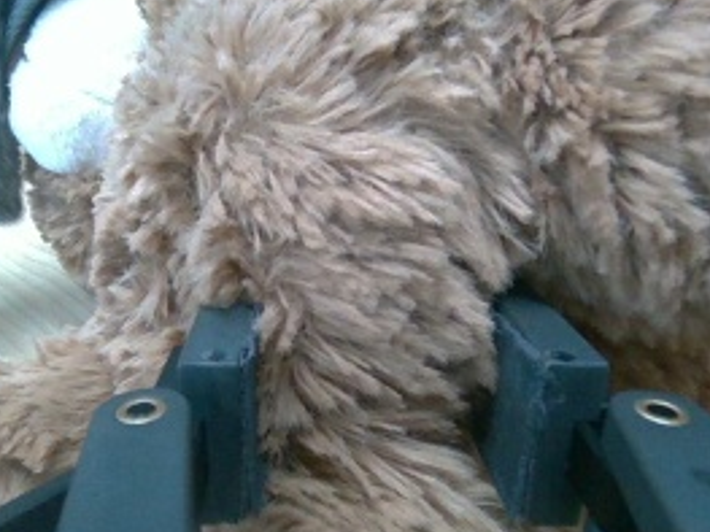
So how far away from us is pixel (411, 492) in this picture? 80 millimeters
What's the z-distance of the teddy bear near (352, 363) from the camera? 79 millimeters
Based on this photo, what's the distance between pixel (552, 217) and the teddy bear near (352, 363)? 34 millimeters
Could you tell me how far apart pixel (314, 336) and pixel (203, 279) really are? 19 millimeters
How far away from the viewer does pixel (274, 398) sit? 80 millimeters
